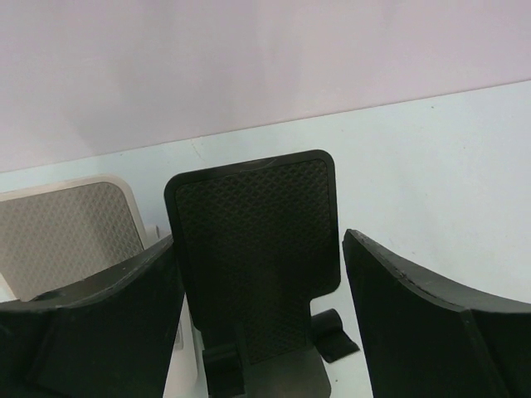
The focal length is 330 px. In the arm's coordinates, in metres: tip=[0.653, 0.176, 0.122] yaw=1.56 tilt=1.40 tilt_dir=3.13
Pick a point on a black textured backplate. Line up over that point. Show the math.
Black textured backplate: at (255, 223)
Where the gripper would land: (266, 237)
Error right in the image: about -0.005 m
Error up in the image: about -0.001 m
Image right, in the arm's axes = (cos(yaw), sin(yaw)) = (cos(1.56), sin(1.56)) = (0.011, 1.000)
Image up, in the arm's axes = (-sin(yaw), cos(yaw)) = (-1.000, 0.011)
Move = error right * image right + error up * image up = -0.005 * (0.011, 1.000) + (-0.001) * (-1.000, 0.011) = (0.001, -0.005) m
Target = tip + move = (0.653, 0.176) + (0.001, -0.005) = (0.654, 0.171) m
Length of the move = sqrt(0.001^2 + (-0.005)^2) = 0.005 m
Lined up already (within 0.02 m)? 0.005 < 0.02, so yes
